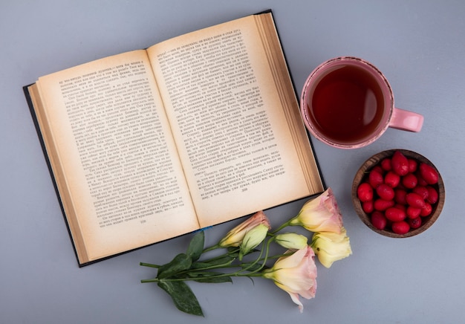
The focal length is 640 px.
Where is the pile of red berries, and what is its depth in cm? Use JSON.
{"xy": [399, 193], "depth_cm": 66.6}
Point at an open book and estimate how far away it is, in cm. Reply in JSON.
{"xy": [174, 136], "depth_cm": 68.1}
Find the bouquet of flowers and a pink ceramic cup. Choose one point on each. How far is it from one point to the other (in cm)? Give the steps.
Bouquet of flowers: at (258, 255), depth ≈ 70.2 cm
Pink ceramic cup: at (352, 104), depth ≈ 65.9 cm
Gap across the image ≈ 18.8 cm
Depth gap = 70.2 - 65.9 = 4.3 cm
Straight-line distance = √(gap across the image² + depth gap²) = √(18.8² + 4.3²) = 19.3 cm
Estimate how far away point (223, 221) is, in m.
0.68
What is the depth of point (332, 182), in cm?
69.8
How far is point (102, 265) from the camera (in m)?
0.70
